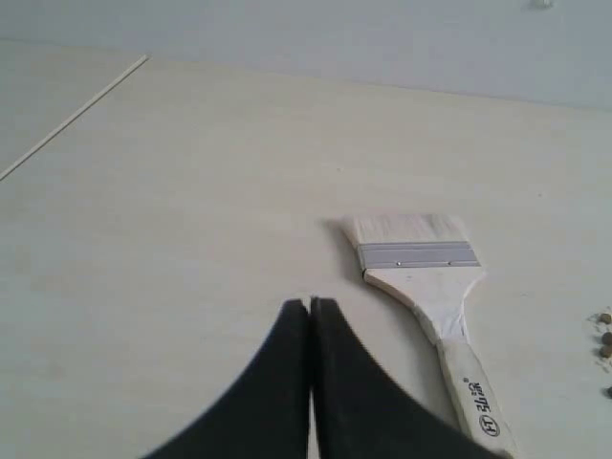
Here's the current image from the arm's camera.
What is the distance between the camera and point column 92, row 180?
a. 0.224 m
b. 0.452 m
b. 0.452 m
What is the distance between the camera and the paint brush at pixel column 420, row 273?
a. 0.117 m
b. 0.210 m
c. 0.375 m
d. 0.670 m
c. 0.375 m
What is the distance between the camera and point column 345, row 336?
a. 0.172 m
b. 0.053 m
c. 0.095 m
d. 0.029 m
c. 0.095 m
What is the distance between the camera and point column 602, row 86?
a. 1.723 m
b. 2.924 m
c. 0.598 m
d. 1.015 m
c. 0.598 m
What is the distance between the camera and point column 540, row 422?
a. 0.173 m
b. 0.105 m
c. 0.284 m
c. 0.284 m
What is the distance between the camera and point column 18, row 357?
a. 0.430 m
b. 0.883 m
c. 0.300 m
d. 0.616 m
c. 0.300 m
